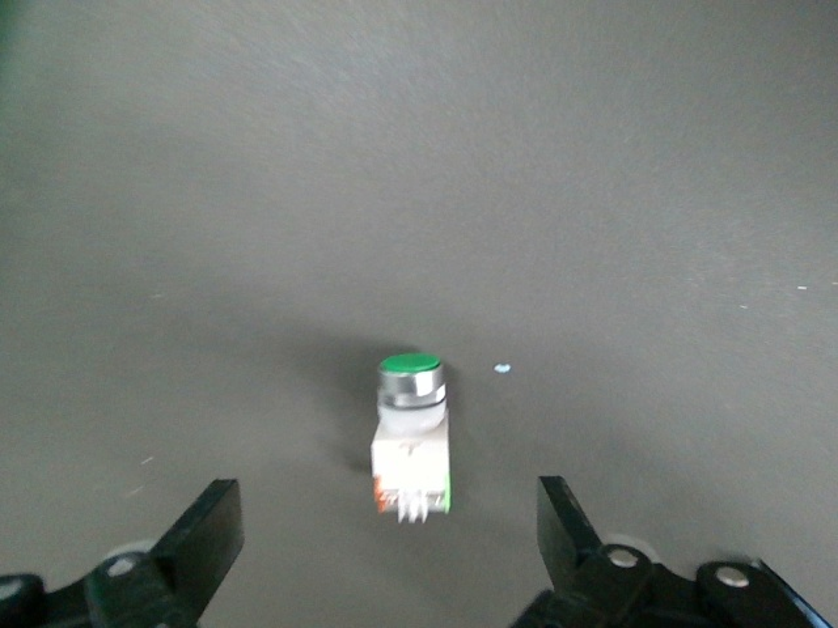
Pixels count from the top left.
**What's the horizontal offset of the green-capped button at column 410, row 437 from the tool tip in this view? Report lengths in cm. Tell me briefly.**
Around 0.5 cm to the right.

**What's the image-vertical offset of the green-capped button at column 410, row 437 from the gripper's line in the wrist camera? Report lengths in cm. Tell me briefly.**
About 1.1 cm up.

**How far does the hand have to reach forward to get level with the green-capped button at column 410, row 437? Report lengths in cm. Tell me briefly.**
4.3 cm along the approach axis.

